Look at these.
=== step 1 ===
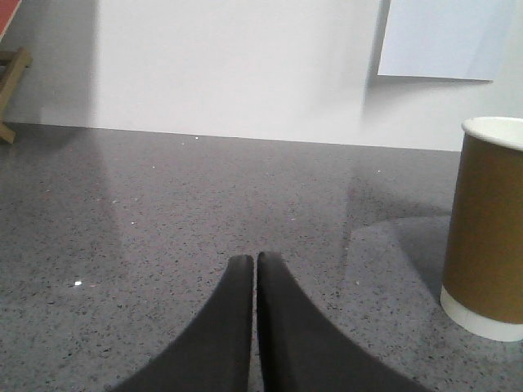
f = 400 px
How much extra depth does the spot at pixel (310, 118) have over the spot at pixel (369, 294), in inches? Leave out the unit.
13.7
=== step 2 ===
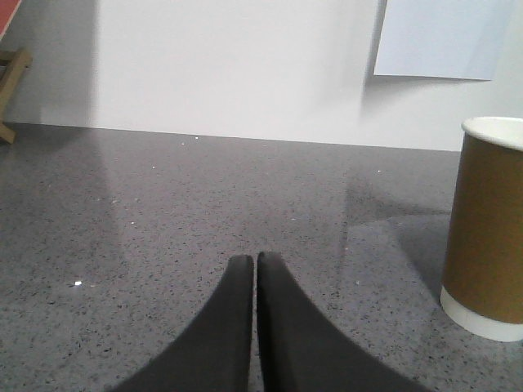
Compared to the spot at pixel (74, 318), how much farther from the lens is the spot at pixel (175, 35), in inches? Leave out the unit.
14.1
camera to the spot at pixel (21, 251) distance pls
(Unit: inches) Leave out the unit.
12.8
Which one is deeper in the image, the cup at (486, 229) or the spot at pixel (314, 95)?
spot at pixel (314, 95)
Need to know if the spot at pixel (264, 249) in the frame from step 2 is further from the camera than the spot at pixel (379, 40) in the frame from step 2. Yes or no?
No.
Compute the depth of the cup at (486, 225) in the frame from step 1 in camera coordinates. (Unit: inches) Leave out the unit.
9.9
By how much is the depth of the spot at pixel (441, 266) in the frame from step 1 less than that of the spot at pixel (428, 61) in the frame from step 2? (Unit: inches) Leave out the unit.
9.4
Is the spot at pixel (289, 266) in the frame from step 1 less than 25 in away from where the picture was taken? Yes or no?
Yes.
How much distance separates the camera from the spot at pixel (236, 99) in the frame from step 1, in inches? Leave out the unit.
25.3
